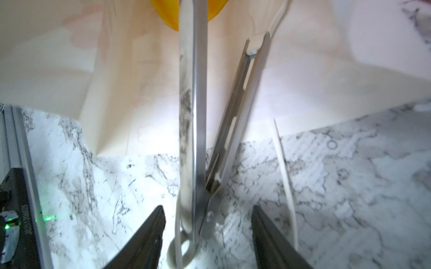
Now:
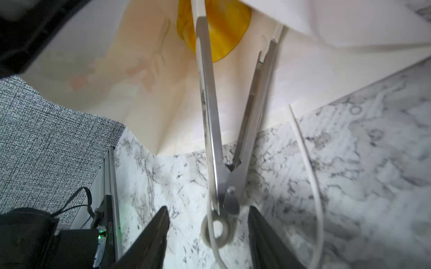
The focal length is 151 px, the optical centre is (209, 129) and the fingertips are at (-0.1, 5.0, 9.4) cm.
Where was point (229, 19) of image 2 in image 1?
out of view
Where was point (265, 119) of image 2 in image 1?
[247, 129]
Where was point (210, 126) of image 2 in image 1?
[195, 146]
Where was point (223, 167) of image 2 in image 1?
[203, 191]
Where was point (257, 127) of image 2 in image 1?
[239, 137]
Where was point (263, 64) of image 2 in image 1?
[255, 62]
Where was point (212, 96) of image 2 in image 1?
[202, 102]
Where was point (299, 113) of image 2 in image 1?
[283, 132]
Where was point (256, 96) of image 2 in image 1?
[241, 100]
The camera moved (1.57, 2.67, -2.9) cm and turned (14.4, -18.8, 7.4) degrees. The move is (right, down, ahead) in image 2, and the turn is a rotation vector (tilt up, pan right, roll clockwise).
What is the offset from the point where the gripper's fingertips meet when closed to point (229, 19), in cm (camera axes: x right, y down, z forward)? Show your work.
In image 1: out of view, so can't triangulate
Estimated depth ~ 16.7 cm
Right of the camera ~ 2.3 cm
Down from the camera ~ -11.4 cm
Offset = (right, down, depth) - fingertips = (2.3, -11.4, 16.7) - (-0.1, 5.0, 9.4) = (2.4, -16.4, 7.3) cm
Would the fingertips close on that exact spot? no
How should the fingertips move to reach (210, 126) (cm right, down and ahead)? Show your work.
In image 1: (195, 146)
Lens distortion: small
Without the rotation = (195, 146) rotated by (-14.4, 18.8, -7.4) degrees = (251, 186)
Parallax in y = 186 - 126 = 60 px
Pixels from centre = 186 - 129 = 57 px
Depth = (focal length * move down - pixels from centre * move ahead) / parallax = (151 * 2.67 - 57 * (-2.9)) / 60 = (403.17 - (-165.3)) / 60 = 568.47 / 60 = 9.5 cm
Right of the camera = (x - centre x) * depth / focal length = (210 - 209) * 9.5 / 151 = 0.1 cm
Down from the camera = (y - centre y) * depth / focal length = (126 - 129) * 9.5 / 151 = -0.2 cm
Offset = (right, down, depth) - fingertips = (0.1, -0.2, 9.5) - (-0.1, 5.0, 9.4) = (0.2, -5.2, 0.1) cm
Would the fingertips close on that exact spot? no
